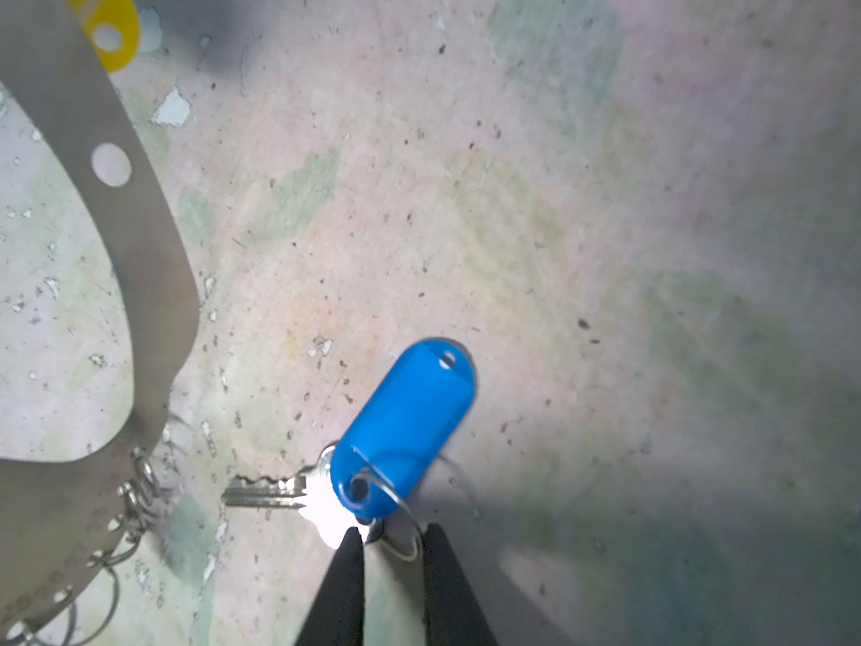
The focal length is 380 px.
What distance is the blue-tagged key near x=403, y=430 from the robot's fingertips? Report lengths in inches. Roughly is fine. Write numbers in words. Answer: one inch
